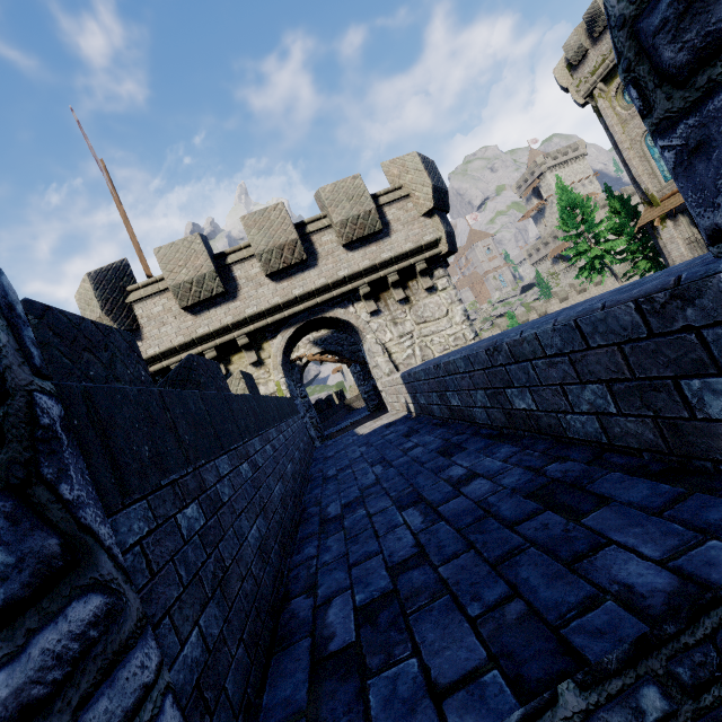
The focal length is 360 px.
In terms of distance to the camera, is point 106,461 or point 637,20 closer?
point 106,461

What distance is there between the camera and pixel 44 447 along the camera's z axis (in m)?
1.16

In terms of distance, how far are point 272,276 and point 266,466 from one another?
792 centimetres

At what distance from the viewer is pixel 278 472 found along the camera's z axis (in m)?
4.52

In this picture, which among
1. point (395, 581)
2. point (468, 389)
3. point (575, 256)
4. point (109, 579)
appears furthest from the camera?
point (575, 256)

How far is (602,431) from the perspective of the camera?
8.55 feet

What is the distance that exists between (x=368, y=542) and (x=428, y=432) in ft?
10.7

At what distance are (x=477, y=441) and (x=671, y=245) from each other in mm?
32876

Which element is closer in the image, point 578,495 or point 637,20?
point 637,20

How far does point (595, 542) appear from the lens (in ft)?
5.91

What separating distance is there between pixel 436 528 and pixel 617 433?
142 centimetres

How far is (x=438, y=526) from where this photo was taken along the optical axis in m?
2.67

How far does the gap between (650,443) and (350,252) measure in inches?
393

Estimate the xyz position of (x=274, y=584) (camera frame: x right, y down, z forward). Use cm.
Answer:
(-65, 169, 272)

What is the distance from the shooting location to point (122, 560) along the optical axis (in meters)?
1.31

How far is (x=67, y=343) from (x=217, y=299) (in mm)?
8469

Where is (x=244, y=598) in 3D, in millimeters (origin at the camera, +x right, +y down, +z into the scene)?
(-693, 1409, 2143)

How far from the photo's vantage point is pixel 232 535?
2.38 meters

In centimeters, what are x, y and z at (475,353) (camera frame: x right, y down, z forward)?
(128, -8, 404)

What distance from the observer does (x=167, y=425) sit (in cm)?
214

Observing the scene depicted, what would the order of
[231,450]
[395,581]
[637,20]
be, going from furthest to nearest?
[231,450], [395,581], [637,20]

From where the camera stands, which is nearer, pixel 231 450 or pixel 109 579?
pixel 109 579

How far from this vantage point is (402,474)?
439 cm
